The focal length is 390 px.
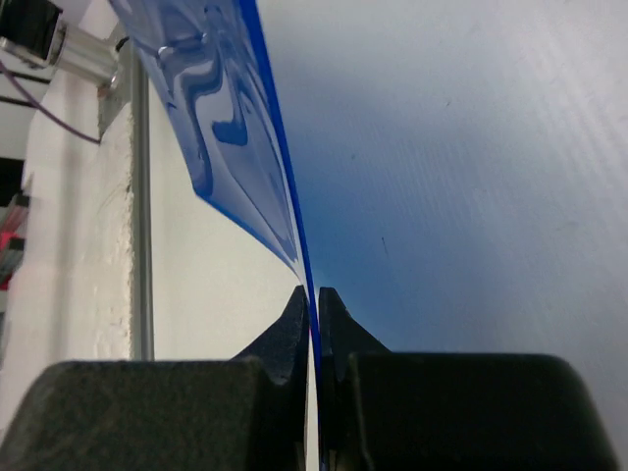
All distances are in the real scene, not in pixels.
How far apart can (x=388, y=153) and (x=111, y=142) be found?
475mm

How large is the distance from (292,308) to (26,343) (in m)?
0.75

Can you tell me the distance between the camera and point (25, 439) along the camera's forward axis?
0.03 metres

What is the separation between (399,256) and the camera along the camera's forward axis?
20.1 centimetres

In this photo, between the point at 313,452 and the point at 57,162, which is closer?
the point at 313,452

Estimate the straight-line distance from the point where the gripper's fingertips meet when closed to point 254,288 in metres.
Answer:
0.14

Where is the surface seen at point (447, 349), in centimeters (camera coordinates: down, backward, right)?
(5.1, -17.5, 5.9)

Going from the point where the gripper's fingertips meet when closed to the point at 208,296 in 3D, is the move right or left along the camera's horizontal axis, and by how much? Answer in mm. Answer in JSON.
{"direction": "left", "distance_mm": 89}

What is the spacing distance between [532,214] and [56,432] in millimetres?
173

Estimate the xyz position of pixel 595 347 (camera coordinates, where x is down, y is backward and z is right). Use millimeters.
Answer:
(40, -139, 101)

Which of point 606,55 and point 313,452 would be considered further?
point 606,55

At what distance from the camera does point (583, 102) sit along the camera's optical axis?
15.5cm

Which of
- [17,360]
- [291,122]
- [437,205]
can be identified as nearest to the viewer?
[437,205]

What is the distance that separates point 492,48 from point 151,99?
42.6 centimetres

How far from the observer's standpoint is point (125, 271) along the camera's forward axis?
429 mm

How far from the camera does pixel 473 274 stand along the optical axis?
0.17 m

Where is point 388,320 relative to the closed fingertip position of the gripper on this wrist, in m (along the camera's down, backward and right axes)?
(0.019, -0.050, 0.038)

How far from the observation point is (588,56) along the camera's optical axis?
0.515 ft

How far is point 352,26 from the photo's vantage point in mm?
256

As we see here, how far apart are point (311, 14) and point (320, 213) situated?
0.525 feet

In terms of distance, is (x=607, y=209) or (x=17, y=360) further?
(x=17, y=360)

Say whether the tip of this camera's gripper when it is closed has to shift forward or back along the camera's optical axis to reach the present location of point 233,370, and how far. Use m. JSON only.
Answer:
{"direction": "back", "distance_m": 0.115}

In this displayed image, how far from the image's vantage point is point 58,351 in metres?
0.54

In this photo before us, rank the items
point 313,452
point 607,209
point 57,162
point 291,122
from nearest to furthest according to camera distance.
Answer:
point 313,452 < point 607,209 < point 291,122 < point 57,162

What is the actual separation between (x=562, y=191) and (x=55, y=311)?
0.67 metres

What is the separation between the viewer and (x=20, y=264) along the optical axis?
0.80 m

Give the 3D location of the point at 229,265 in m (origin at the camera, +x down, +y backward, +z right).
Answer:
(0.021, -0.304, -0.071)
